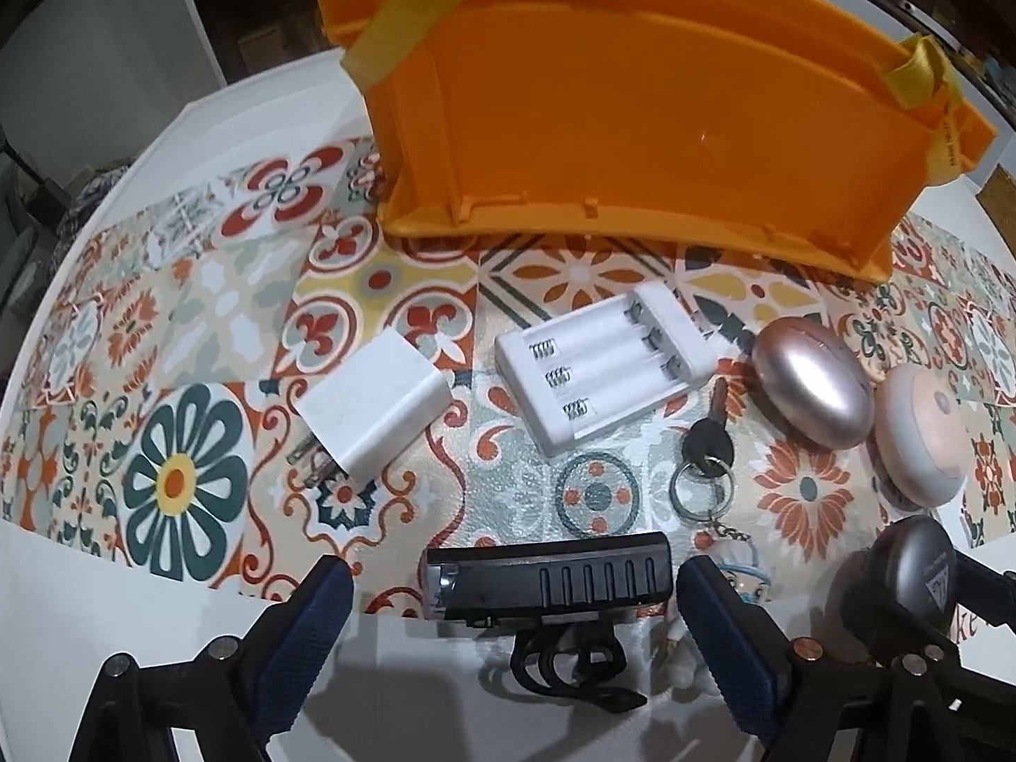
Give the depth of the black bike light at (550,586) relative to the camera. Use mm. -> 112
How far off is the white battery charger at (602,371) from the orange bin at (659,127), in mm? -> 104
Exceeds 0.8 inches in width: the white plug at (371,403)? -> Yes.
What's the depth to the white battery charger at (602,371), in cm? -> 15.8
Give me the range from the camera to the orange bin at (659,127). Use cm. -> 12.8
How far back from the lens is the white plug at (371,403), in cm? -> 13.8
